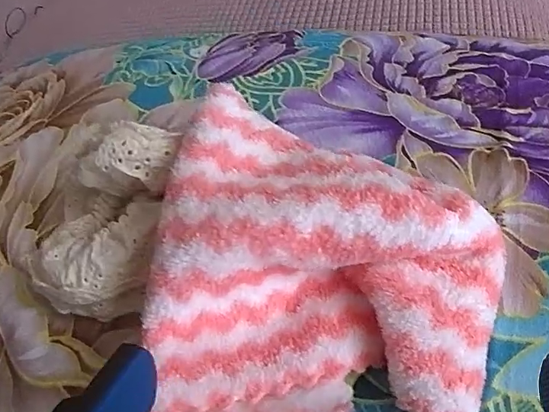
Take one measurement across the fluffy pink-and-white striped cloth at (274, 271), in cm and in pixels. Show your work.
True size ≈ 11.6 cm
Edges: (155, 250), (496, 311)
Apparent size = √((496 - 155)² + (311 - 250)²) = 346 px
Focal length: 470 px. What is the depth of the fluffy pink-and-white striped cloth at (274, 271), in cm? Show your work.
Distance from the camera = focal length × true size / apparent size = 470 × 11.6 / 346 = 15.8 cm
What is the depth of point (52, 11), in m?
0.51
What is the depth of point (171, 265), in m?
0.14
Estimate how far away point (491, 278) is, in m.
0.16
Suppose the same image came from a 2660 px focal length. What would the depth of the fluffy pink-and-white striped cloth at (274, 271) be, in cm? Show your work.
Distance from the camera = focal length × true size / apparent size = 2660 × 11.6 / 346 = 89.2 cm
